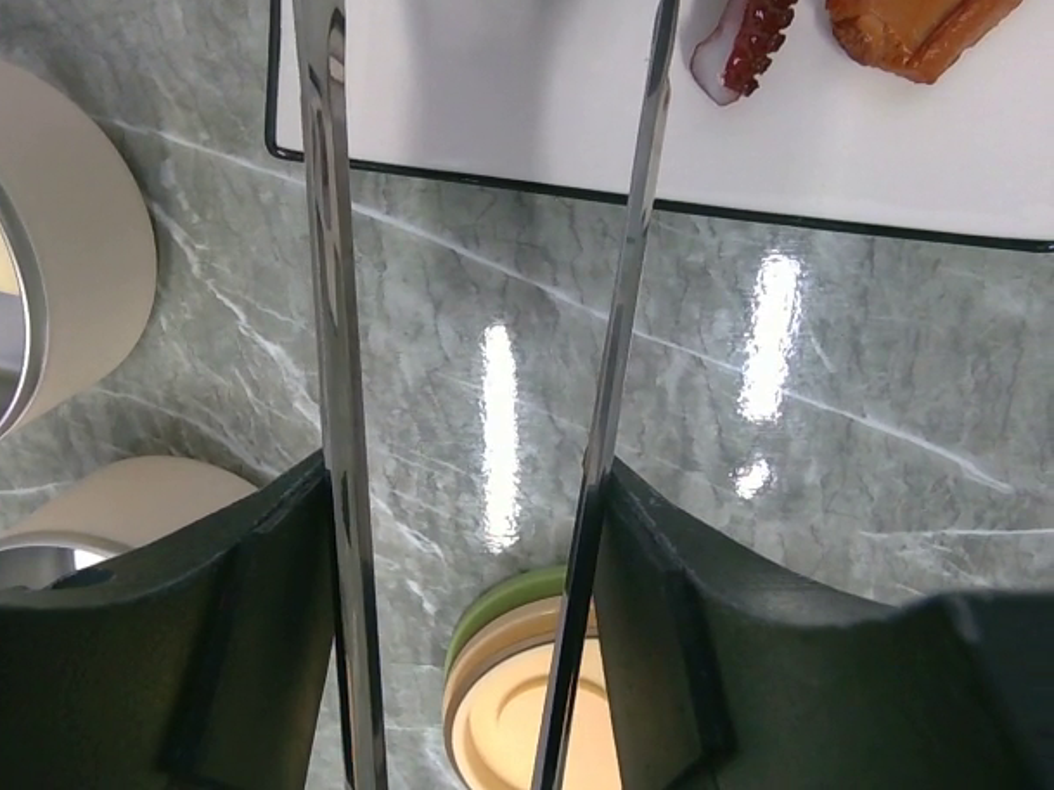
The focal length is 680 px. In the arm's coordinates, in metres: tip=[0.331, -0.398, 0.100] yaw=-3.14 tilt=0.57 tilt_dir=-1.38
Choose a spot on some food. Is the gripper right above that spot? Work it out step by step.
Food: at (732, 58)
Going straight down, the gripper lands at: (512, 351)
Error right in the image: about 0.057 m
Error up in the image: about 0.087 m
Image right, in the arm's axes = (cos(yaw), sin(yaw)) = (cos(-3.14), sin(-3.14)) = (-1.000, -0.002)
Image up, in the arm's axes = (-sin(yaw), cos(yaw)) = (0.002, -1.000)
Move = error right * image right + error up * image up = 0.057 * (-1.000, -0.002) + 0.087 * (0.002, -1.000) = (-0.057, -0.087) m
Goal = tip + move = (0.331, -0.398) + (-0.057, -0.087) = (0.274, -0.485) m
Distance to move = sqrt((-0.057)^2 + (-0.087)^2) = 0.104 m
Lined up (within 0.02 m)? 0.104 >= 0.02, so no
